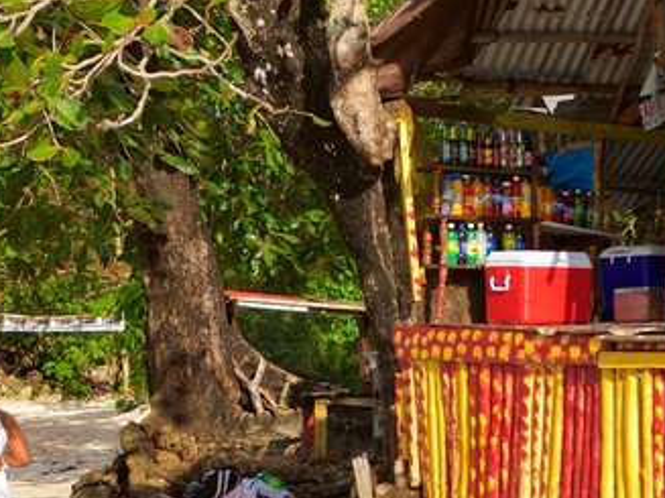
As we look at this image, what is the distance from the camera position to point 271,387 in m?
15.8

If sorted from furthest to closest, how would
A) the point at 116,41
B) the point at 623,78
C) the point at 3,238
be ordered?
the point at 3,238, the point at 623,78, the point at 116,41

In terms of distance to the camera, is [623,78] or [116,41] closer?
[116,41]

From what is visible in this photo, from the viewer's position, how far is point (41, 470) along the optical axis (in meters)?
19.8

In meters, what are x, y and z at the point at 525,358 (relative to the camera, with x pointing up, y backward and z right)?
(-0.57, -8.51, 0.99)

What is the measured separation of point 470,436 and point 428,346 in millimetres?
603

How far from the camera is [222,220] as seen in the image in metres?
15.2

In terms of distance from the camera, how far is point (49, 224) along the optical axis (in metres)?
12.5

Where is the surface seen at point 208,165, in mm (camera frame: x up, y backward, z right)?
(630, -12638, -943)

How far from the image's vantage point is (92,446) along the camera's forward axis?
2189cm

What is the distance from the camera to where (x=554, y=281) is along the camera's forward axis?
364 inches

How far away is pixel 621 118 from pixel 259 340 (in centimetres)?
1309

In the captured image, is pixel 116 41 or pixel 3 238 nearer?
pixel 116 41

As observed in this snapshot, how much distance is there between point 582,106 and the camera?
11.2m

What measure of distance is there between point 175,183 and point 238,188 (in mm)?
651

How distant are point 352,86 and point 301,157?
763mm

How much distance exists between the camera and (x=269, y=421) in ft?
51.1

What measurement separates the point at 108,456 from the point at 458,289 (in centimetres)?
1158

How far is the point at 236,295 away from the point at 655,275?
7.79 meters

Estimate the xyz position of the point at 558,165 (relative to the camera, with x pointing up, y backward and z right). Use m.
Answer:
(0.55, -11.09, 1.50)

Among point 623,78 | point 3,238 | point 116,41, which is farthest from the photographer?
point 3,238

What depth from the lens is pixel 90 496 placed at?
44.8 feet
